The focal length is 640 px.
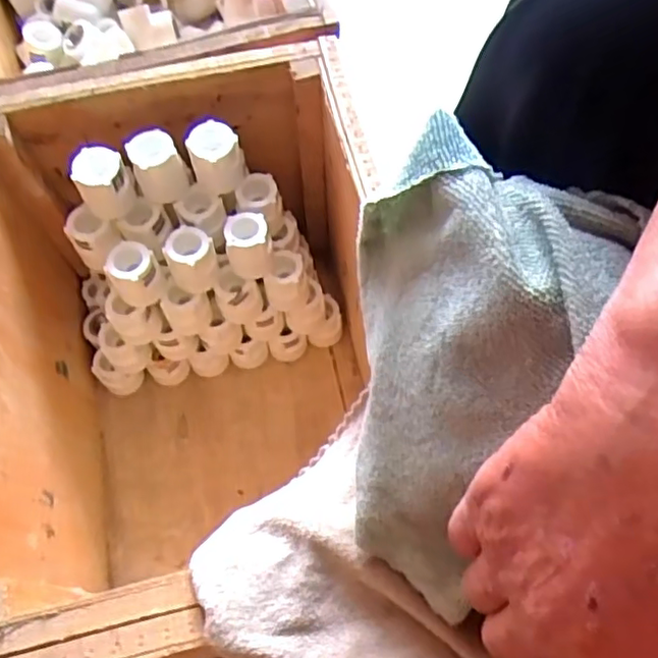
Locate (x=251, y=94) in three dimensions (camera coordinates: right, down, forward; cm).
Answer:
(-6.8, -20.6, 56.3)

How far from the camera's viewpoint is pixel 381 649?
0.316 metres

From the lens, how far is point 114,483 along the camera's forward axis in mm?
651

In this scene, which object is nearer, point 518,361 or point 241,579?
point 518,361

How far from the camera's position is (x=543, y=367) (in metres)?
0.233

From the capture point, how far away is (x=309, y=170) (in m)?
0.639

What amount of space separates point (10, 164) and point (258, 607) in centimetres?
41.5

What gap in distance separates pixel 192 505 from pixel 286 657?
12.72 inches

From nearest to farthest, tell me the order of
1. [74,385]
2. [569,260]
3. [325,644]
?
[569,260]
[325,644]
[74,385]

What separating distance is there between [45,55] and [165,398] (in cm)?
43.8

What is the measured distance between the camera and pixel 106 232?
0.558 metres

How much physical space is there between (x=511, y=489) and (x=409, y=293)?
0.109 meters

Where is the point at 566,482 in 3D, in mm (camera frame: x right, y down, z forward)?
(64, 41, 173)

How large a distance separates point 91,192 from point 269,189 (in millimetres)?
152

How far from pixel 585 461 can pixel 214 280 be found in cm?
45.4

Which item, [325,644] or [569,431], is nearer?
[569,431]

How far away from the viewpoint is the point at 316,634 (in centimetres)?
33.4

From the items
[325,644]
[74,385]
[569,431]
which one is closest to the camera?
[569,431]

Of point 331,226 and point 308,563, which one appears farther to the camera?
point 331,226

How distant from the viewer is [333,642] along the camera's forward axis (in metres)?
0.328

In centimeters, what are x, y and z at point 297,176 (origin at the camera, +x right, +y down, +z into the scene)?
(-3.1, -15.3, 64.5)

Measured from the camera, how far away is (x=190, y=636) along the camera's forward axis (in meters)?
0.336

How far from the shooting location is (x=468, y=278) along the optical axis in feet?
0.808
